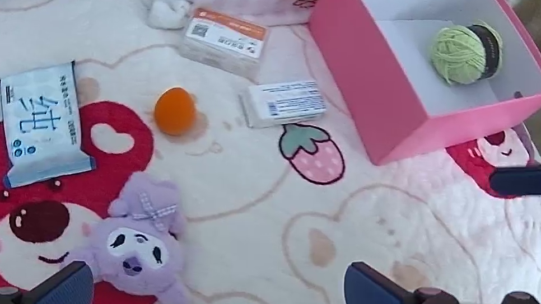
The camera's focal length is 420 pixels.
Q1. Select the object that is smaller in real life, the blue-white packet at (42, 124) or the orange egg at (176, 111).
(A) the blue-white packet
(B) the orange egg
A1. (B) the orange egg

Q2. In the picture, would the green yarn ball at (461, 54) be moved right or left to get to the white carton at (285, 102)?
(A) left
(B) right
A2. (A) left

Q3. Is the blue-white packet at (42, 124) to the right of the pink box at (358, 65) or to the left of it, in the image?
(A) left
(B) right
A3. (A) left

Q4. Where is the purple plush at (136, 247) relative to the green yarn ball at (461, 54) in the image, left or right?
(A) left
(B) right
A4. (A) left

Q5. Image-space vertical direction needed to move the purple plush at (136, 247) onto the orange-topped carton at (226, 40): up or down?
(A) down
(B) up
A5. (B) up

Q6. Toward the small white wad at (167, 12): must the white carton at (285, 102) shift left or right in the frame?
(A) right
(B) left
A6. (B) left

